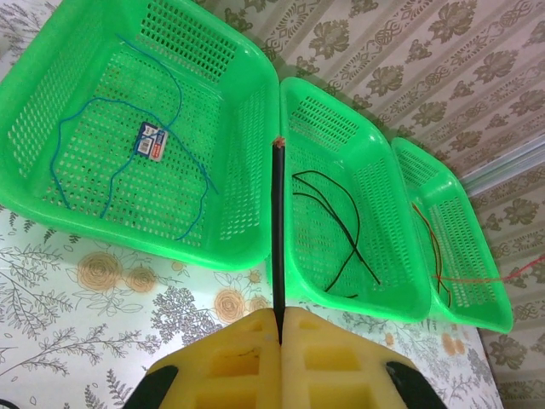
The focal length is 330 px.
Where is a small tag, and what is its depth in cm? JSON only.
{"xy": [152, 138], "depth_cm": 42.8}
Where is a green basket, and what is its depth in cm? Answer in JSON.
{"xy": [479, 304], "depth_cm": 65.0}
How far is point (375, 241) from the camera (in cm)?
56.7
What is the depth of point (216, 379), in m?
0.060
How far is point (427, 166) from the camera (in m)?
0.752
